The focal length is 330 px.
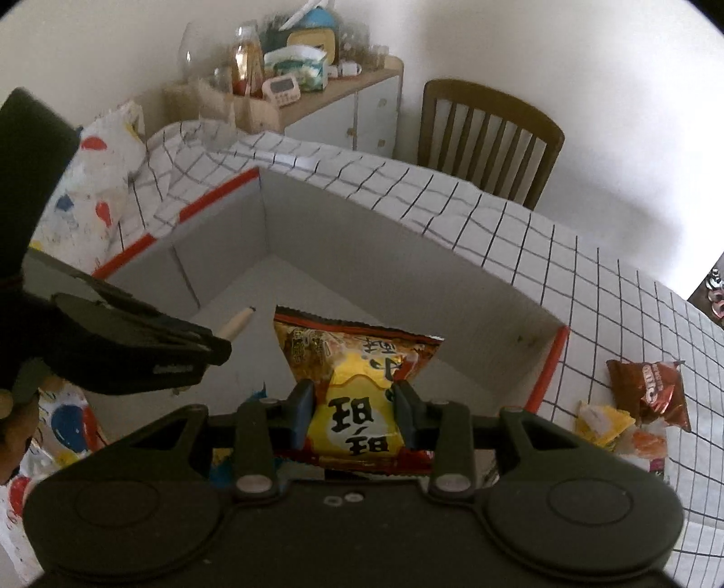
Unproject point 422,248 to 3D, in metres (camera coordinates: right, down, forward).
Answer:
(0.044, -0.039, 0.215)

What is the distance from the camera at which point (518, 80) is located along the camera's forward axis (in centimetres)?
70.8

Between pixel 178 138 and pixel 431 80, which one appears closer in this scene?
pixel 178 138

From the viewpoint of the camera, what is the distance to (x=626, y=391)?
0.220 metres

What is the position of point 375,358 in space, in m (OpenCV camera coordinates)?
(0.009, 0.021, 0.140)

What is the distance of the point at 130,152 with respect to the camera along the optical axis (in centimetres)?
40.1

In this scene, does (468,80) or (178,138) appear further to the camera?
(468,80)

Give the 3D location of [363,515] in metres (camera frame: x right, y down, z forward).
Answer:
(0.001, 0.035, 0.049)

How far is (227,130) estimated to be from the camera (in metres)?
0.492

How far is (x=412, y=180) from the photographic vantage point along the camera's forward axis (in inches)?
17.24

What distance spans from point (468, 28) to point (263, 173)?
0.868m

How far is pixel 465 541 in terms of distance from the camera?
4.1 cm

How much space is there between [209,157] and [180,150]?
5.2 centimetres

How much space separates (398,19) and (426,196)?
2.542 ft

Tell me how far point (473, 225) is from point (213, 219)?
28.6 cm

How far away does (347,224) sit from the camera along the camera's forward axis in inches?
9.70

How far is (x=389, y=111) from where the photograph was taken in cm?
88.8

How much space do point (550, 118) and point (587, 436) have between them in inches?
36.24

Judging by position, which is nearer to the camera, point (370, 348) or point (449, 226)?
point (370, 348)

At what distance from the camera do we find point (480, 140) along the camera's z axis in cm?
87.9

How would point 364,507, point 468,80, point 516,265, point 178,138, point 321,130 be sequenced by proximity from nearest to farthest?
point 364,507 < point 516,265 < point 178,138 < point 321,130 < point 468,80

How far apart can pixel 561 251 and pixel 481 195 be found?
13.2 cm

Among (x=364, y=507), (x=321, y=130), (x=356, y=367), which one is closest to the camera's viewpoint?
(x=364, y=507)
